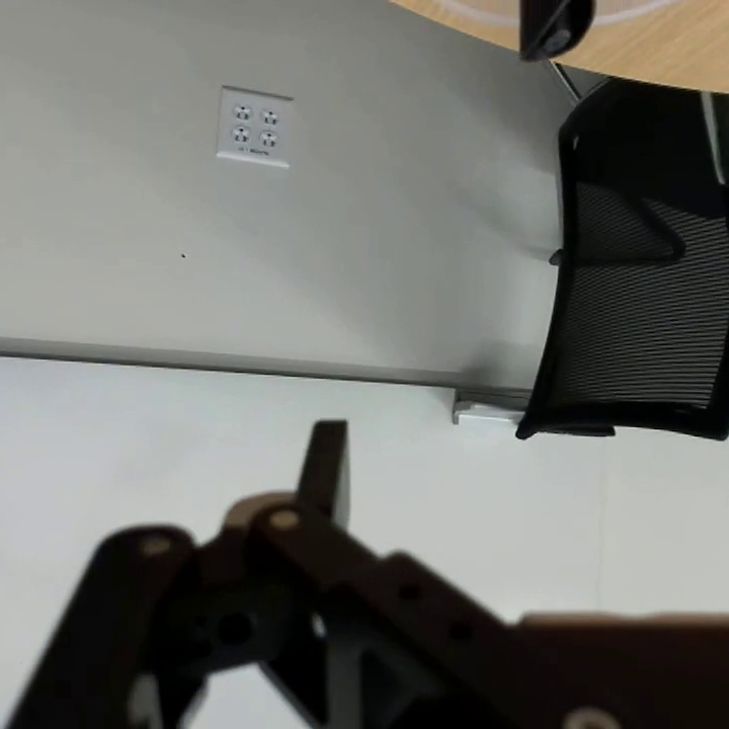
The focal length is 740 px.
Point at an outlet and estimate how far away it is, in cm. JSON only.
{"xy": [253, 112], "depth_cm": 124.2}
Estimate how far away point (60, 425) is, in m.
1.108
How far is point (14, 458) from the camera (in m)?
1.087
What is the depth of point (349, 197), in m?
1.286
